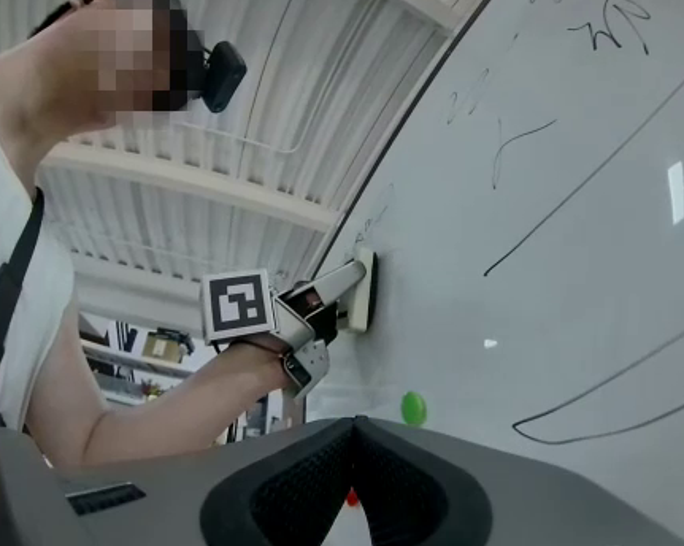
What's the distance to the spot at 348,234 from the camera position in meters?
around 0.502 meters
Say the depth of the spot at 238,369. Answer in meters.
around 0.218 meters
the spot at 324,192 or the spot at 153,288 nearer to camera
the spot at 324,192
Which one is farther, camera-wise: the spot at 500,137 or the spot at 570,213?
the spot at 500,137
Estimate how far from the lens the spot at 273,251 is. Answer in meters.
around 2.279 meters
